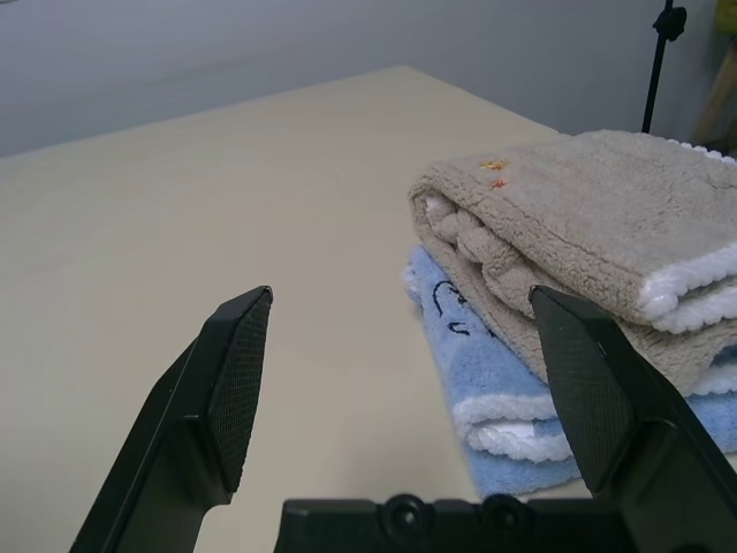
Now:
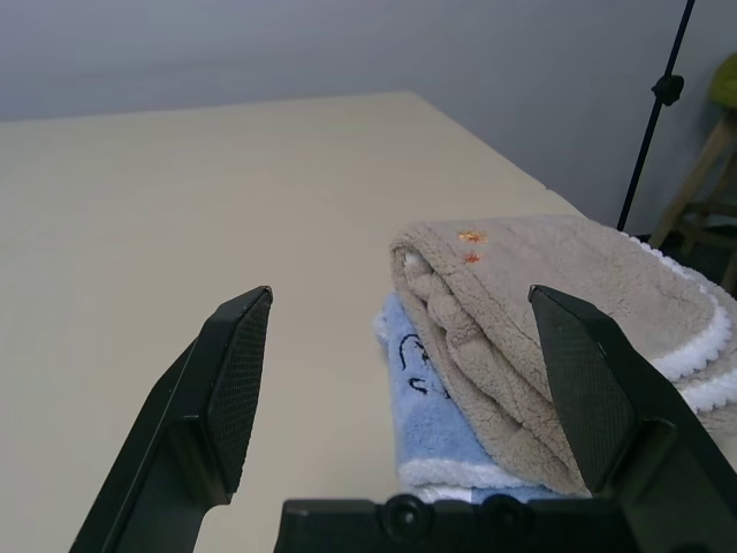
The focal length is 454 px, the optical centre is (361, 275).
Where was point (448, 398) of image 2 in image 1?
[493, 336]
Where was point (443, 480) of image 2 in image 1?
[502, 415]
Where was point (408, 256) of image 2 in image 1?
[429, 201]
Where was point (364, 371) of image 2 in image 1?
[398, 332]
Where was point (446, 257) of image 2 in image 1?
[470, 187]
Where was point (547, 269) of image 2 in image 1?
[582, 181]
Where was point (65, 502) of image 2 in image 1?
hidden
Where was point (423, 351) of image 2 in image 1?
[458, 296]
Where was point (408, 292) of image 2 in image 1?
[434, 238]
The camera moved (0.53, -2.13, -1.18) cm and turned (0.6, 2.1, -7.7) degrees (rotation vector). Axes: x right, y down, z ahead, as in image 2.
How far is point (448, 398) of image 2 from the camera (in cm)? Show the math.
Same point in image 1: (493, 336)
Lens distortion: small
Without the rotation = (493, 336) rotated by (-0.6, -2.1, 7.7) degrees = (466, 356)
Disparity in y = 356 - 398 = -42 px
Pixels from centre = 356 - 275 = 81 px
Depth = (focal length * move down - pixels from centre * move ahead) / disparity = (454 * (-2.13) - 81 * (-1.18)) / (-42) = (-967.02 - (-95.58)) / (-42) = -871.44 / (-42) = 20.7 cm
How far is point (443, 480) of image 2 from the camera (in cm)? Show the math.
Same point in image 1: (502, 415)
Lens distortion: small
Without the rotation = (502, 415) rotated by (-0.6, -2.1, 7.7) degrees = (464, 435)
Disparity in y = 435 - 480 = -45 px
Pixels from centre = 435 - 275 = 160 px
Depth = (focal length * move down - pixels from centre * move ahead) / disparity = (454 * (-2.13) - 160 * (-1.18)) / (-45) = (-967.02 - (-188.8)) / (-45) = -778.22 / (-45) = 17.3 cm
